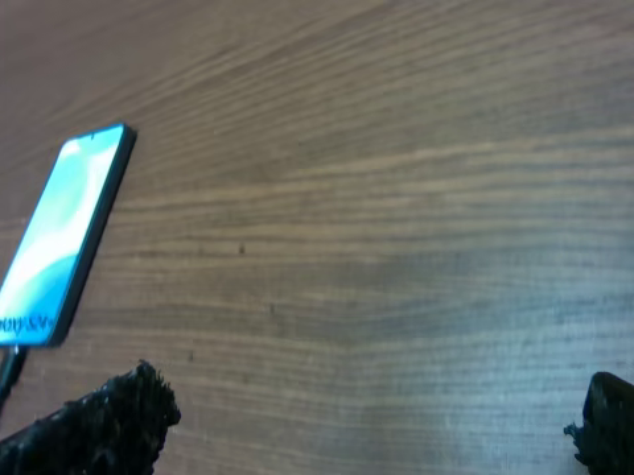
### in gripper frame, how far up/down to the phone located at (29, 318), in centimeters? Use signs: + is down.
8.2

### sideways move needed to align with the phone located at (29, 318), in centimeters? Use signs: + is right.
-21.3

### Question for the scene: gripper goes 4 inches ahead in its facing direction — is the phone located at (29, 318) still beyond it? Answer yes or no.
Yes

